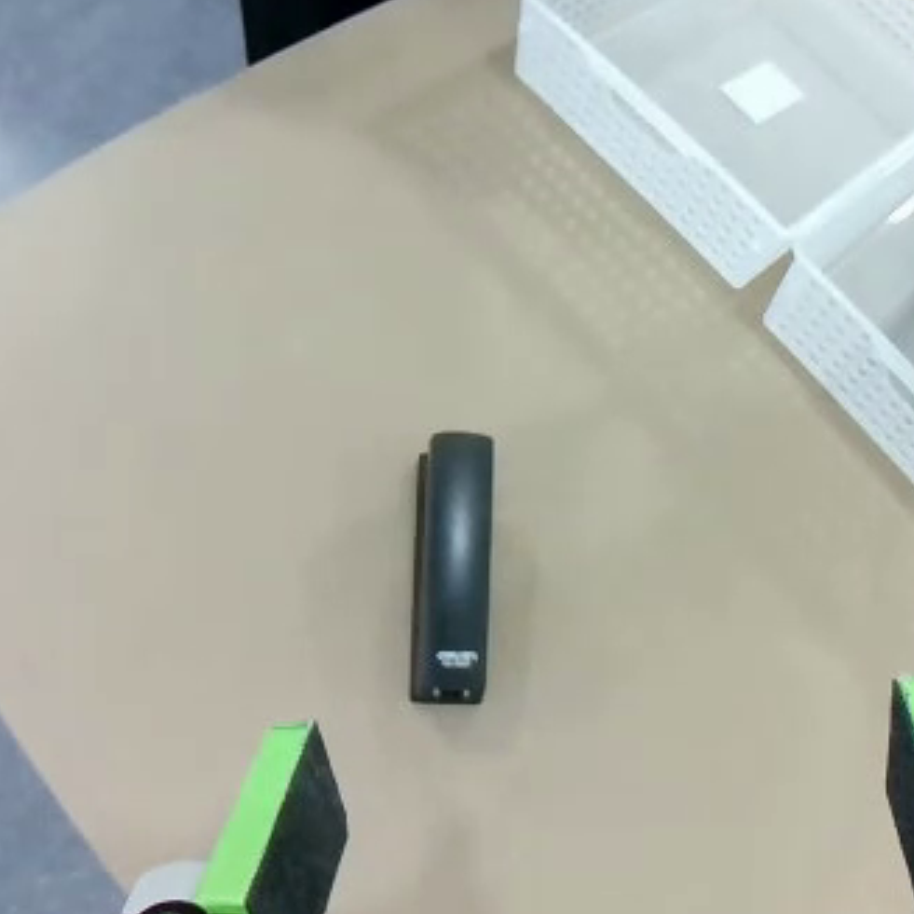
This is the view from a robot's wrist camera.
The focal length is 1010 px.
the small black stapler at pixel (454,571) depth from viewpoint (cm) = 42.1
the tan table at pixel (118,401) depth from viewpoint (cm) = 47.5
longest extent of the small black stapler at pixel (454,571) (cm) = 11.6
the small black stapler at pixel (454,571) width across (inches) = 1.3
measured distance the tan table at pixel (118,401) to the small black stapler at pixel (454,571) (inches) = 7.6
